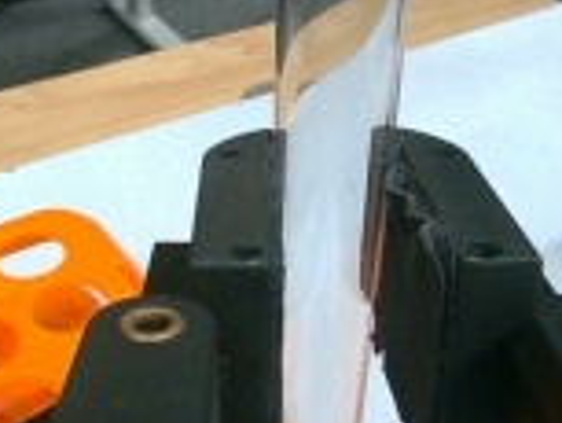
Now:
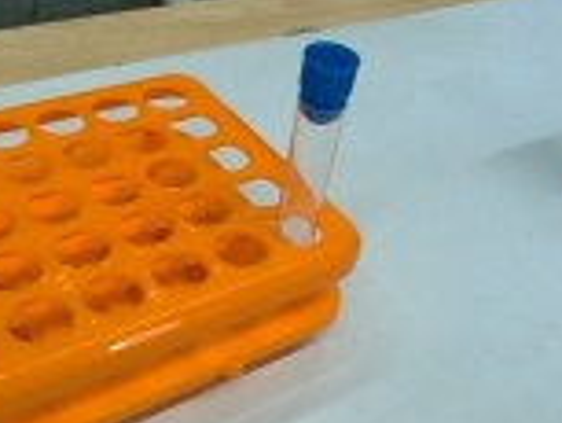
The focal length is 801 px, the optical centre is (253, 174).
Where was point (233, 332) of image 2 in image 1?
out of view
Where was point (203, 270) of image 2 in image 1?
out of view
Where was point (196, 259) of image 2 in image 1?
out of view
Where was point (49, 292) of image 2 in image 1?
out of view
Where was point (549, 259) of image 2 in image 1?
out of view
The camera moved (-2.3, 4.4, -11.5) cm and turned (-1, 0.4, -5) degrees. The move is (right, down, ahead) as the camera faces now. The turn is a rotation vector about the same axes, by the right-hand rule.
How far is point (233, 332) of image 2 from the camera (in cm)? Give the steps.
Match in image 1: out of view, so can't triangulate
Estimated depth: about 26.0 cm
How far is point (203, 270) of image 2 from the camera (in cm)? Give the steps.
Match in image 1: out of view, so can't triangulate
Estimated depth: about 24.9 cm
